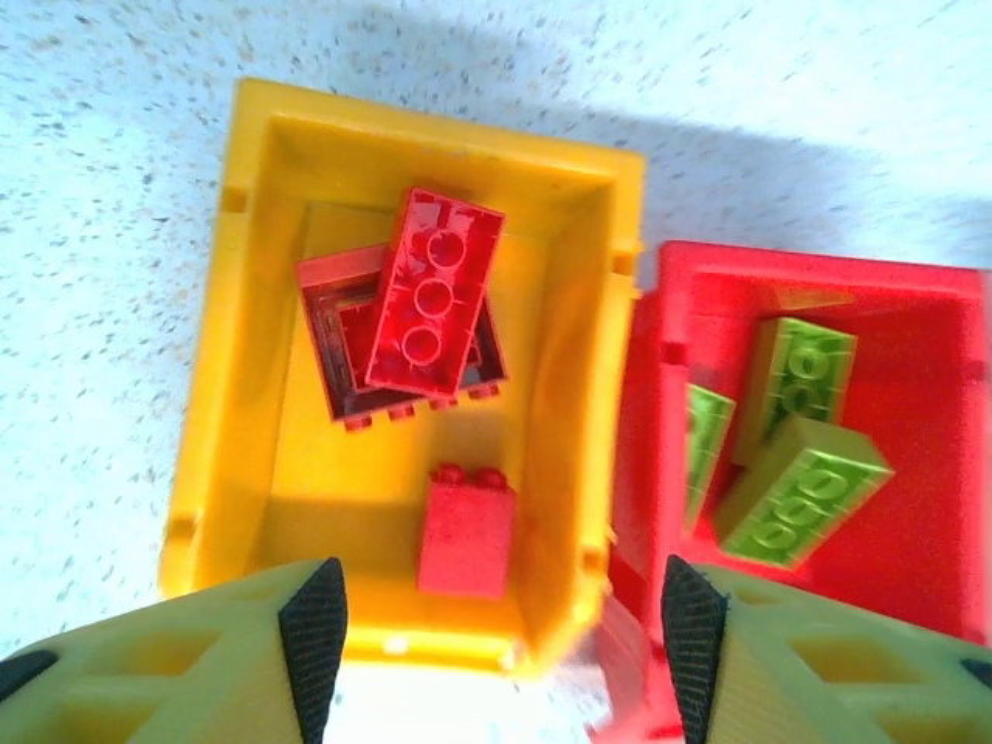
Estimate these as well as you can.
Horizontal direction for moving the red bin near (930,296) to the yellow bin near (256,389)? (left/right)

left

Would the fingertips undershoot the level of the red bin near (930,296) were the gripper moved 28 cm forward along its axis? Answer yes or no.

No.

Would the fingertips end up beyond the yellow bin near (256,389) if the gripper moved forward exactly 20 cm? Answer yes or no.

Yes.

